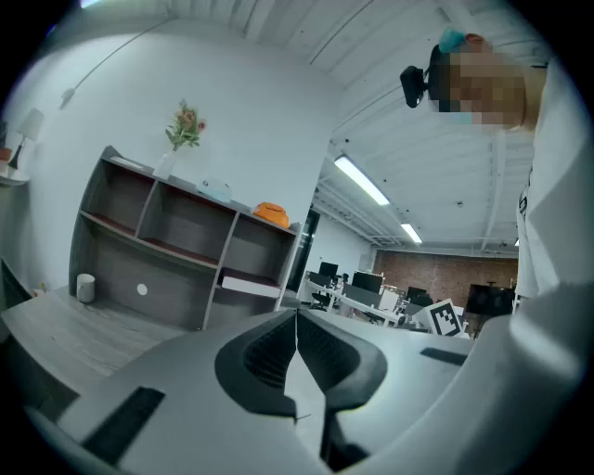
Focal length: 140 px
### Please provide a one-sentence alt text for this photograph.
A gripper's-eye view of an office with a grey desk hutch on the left, rows of workstations in the background and a person with a blurred face on the right.

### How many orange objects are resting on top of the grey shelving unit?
One

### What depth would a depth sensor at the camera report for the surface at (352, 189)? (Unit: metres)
2.66

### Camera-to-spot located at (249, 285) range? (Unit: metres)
0.48

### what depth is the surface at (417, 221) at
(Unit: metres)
2.85

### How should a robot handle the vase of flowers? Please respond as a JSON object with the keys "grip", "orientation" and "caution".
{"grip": "hold the vase gently but securely around its body", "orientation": "keep upright", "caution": "move slowly and avoid crushing the flowers"}

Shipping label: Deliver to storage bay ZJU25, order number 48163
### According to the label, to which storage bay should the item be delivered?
Storage bay ZJU25

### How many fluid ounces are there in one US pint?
16 US fluid ounces

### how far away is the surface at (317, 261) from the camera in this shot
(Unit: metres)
3.76

